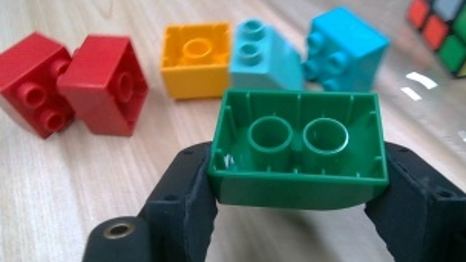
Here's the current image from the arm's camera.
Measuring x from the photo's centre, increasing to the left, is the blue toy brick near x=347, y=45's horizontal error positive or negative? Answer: negative
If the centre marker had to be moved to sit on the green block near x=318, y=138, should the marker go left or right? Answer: right
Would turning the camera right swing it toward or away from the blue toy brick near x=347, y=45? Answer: toward
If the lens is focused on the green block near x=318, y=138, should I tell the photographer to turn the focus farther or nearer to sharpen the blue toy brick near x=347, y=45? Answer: farther
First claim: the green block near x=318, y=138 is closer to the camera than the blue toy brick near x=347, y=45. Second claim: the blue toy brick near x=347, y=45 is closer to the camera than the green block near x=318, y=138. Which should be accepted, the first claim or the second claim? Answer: the first claim
